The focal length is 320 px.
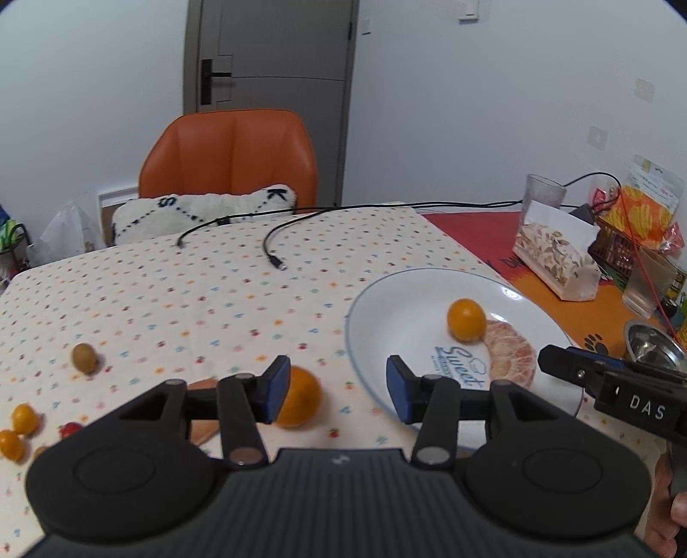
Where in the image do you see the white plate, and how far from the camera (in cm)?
(399, 309), 29.1 cm

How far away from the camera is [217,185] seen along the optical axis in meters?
0.780

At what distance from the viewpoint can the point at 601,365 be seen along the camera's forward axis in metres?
0.130

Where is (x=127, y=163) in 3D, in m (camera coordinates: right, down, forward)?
(-1.053, -0.610, 1.239)

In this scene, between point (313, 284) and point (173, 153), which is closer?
point (313, 284)

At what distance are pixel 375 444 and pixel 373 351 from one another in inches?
2.87

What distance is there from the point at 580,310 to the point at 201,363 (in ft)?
1.520

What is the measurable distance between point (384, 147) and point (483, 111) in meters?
0.605

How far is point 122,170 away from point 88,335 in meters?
1.442

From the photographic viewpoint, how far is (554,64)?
1.846ft

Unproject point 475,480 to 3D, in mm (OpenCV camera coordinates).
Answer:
(26, 37, 50)

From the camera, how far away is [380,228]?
19.01 inches

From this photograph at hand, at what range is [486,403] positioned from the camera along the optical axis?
90 millimetres

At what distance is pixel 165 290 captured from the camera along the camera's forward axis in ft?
1.036

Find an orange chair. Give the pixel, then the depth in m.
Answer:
(230, 161), 0.773 m

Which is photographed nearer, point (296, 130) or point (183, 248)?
point (183, 248)

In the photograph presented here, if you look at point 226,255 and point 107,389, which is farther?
point 226,255

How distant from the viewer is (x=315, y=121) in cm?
156.3

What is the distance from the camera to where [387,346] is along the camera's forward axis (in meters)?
0.262
